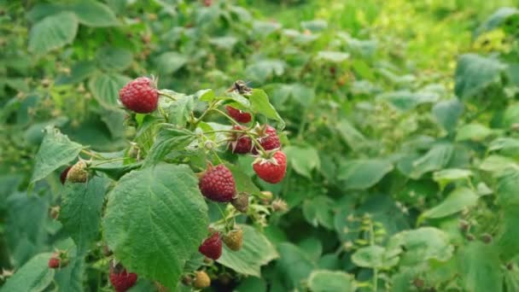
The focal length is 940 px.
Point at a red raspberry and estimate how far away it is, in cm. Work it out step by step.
Location: (218, 183)
Edge pixels: (207, 170), (230, 200)
Apparent span = sqrt((230 - 207)**2 + (200 - 170)**2) = 38 px
Actual span ~ 2.1 cm
Distance = focal length * actual span / apparent span = 940 * 2.1 / 38 = 51.9 cm
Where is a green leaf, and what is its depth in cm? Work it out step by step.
Location: (83, 211)
Edge pixels: (78, 252), (90, 179)
Apparent span = sqrt((90 - 78)**2 + (252 - 179)**2) = 74 px
Actual span ~ 4.3 cm
Distance = focal length * actual span / apparent span = 940 * 4.3 / 74 = 54.6 cm
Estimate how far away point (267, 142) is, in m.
0.541
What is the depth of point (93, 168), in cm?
54.0
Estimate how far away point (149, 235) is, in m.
0.509
